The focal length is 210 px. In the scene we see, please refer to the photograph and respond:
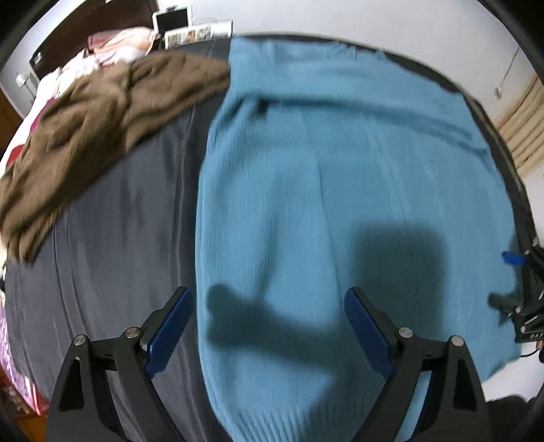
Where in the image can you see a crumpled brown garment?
[102, 115]

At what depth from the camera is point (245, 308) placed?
0.140 metres

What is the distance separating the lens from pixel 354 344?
135mm

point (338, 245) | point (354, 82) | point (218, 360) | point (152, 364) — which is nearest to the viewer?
point (152, 364)

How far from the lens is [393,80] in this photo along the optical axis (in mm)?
246

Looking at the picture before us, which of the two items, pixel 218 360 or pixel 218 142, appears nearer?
pixel 218 360

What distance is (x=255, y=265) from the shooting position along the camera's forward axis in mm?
152

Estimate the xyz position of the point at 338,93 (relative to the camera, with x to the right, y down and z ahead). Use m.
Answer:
(0.086, -0.174, 0.212)

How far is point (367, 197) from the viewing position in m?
0.171

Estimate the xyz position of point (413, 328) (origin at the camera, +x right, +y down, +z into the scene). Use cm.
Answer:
(12.4, 8.3, 13.4)

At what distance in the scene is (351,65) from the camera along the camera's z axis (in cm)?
24.9

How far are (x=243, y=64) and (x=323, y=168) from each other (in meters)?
0.184

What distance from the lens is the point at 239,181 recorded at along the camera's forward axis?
0.552 feet

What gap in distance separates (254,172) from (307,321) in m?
0.125

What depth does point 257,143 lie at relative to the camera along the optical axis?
17.7 centimetres

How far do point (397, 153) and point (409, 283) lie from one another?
13.6cm

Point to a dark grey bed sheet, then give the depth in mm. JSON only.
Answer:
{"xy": [129, 221], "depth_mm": 162}

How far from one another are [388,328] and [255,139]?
6.93 inches

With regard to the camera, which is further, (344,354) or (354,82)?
(354,82)

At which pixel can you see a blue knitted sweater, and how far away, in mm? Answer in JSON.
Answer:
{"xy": [340, 176], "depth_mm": 176}
